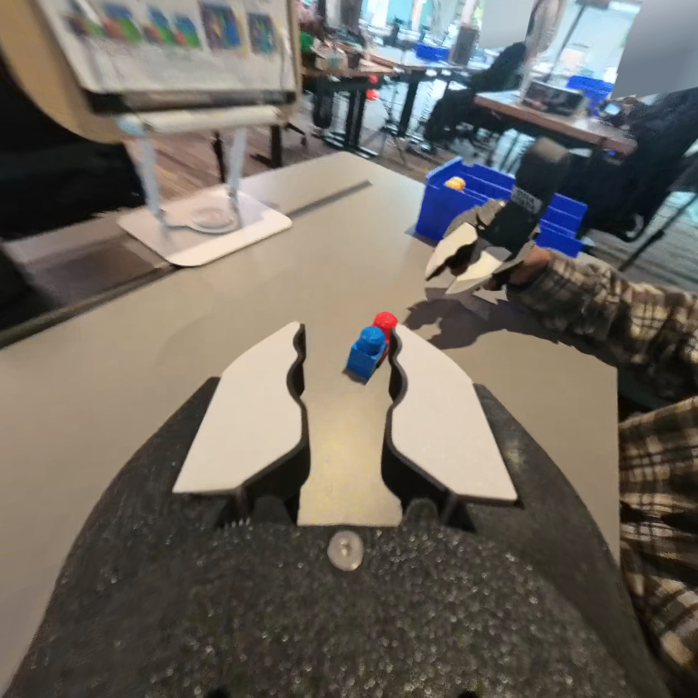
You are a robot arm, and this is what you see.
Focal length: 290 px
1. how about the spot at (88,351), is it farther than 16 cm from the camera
yes
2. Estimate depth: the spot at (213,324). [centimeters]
That's 35.4 cm.
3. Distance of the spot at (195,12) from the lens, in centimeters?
30.6 cm, roughly.
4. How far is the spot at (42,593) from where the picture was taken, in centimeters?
Depth: 18.8 cm.
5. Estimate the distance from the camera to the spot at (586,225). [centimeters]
About 181.5 cm from the camera.
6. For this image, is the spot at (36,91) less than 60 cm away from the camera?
yes
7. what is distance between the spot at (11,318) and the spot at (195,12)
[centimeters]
Best guess: 37.5 cm.
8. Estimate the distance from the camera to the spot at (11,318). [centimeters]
I'd say 31.0 cm.
